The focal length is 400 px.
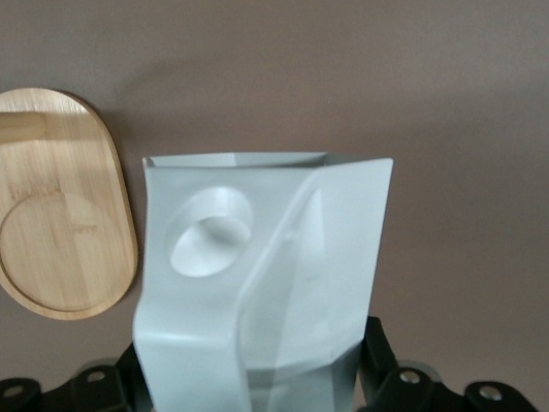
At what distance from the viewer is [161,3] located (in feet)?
1.101

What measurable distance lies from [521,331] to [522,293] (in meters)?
0.044

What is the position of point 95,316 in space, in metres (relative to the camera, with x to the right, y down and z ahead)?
(-0.179, 0.110, 0.407)

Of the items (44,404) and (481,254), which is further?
(481,254)

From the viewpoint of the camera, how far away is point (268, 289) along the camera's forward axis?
0.103 metres

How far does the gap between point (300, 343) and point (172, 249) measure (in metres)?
0.048

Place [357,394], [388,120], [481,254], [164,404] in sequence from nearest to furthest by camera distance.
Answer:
[164,404], [357,394], [388,120], [481,254]

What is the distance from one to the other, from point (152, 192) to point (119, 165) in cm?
28.1

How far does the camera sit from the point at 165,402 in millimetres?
101

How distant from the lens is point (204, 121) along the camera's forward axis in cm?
35.9

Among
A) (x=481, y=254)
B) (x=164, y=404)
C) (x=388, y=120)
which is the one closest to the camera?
(x=164, y=404)

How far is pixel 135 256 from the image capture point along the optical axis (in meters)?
0.384

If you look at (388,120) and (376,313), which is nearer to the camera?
(388,120)

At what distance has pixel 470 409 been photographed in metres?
0.103

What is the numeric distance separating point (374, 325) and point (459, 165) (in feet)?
0.901

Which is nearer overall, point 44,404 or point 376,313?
point 44,404

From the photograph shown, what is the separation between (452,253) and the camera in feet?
1.275

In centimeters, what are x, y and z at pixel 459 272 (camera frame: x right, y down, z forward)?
(18.5, 6.6, 39.4)

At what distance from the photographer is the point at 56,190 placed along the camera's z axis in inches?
14.38

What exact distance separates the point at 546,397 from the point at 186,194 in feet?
1.651

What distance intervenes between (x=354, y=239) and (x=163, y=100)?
28.2 cm

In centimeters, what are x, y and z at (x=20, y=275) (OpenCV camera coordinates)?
(-24.2, 6.6, 38.8)

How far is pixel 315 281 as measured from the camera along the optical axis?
115 mm
